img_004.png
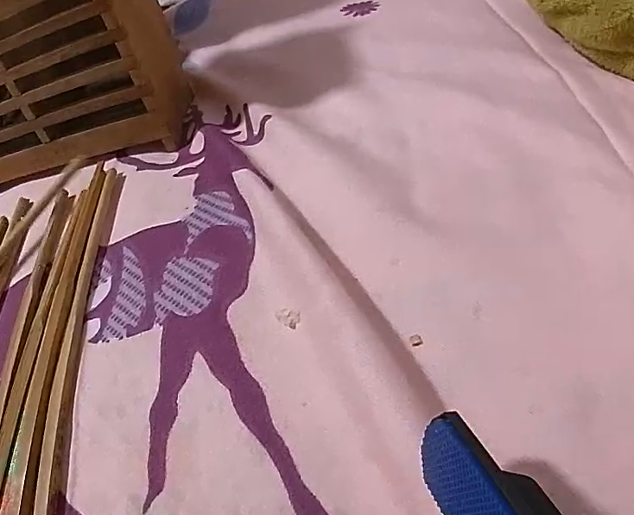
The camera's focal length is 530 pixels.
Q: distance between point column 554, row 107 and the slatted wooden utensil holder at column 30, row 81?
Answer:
around 26.0 cm
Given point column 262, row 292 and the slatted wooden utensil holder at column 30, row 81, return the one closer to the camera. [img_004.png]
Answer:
point column 262, row 292
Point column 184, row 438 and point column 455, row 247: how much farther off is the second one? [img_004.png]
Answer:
around 2.6 cm
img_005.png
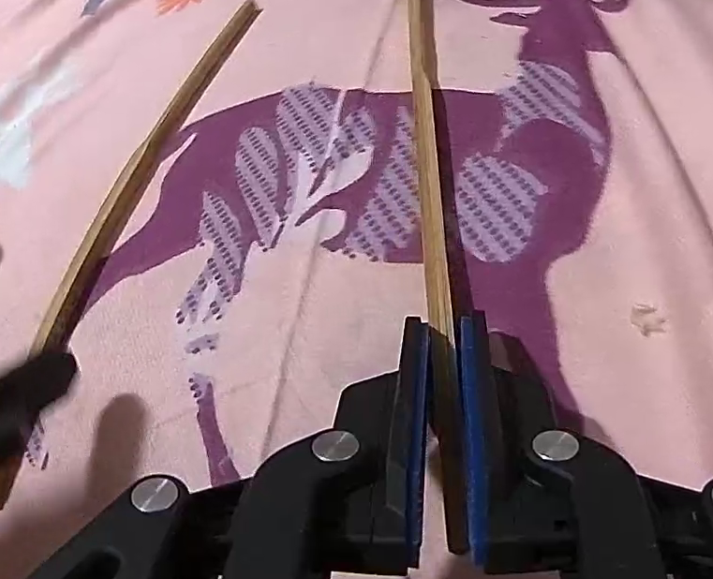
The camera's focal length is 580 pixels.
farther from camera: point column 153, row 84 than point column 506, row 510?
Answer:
yes
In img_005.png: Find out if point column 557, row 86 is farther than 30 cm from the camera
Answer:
no
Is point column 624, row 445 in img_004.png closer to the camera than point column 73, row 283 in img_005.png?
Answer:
yes
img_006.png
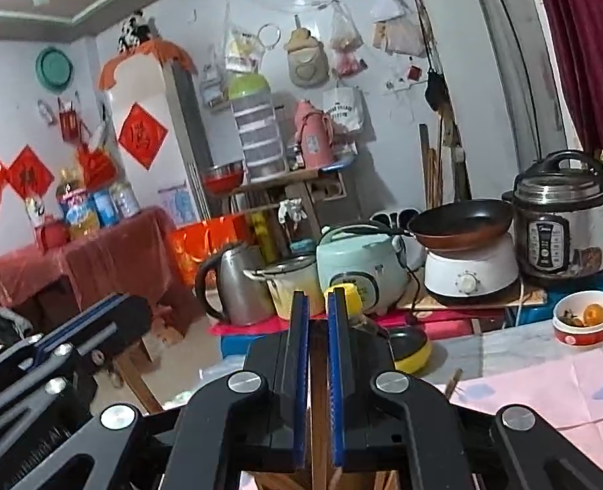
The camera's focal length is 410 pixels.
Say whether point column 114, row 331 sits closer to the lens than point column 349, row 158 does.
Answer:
yes
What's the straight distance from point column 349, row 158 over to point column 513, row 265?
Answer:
around 147.7 cm
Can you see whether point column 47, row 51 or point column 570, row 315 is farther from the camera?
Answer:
point column 47, row 51
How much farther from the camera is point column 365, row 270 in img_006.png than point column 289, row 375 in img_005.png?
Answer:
78.3 cm
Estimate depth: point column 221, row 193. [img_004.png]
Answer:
around 23.1 cm
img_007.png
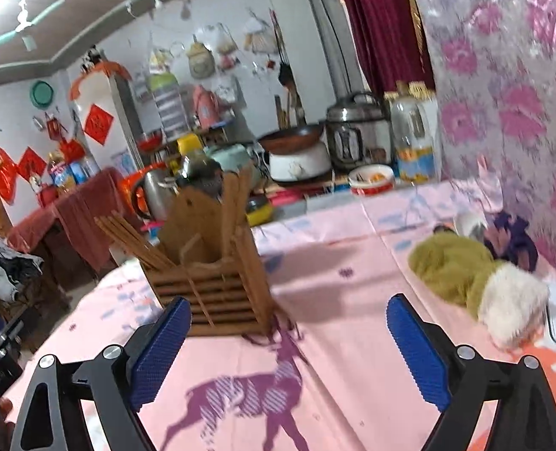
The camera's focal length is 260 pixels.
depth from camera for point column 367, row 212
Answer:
around 54.3 cm
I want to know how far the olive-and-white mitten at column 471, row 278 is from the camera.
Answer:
around 22.5 cm
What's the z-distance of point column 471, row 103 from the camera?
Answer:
around 39.8 cm
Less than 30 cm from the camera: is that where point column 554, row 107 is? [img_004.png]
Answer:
yes
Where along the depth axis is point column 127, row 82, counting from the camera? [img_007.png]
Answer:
around 206.6 cm
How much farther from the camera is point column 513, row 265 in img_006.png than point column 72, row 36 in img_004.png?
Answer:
60.4 cm
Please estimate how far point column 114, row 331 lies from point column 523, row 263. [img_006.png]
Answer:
around 90.0 cm
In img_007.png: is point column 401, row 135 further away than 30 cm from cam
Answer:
yes
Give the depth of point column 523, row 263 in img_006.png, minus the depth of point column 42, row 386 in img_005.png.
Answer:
70.4 cm
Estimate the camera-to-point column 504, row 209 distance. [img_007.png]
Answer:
around 39.5 cm
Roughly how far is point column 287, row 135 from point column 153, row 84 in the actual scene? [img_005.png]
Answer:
around 7.3 cm
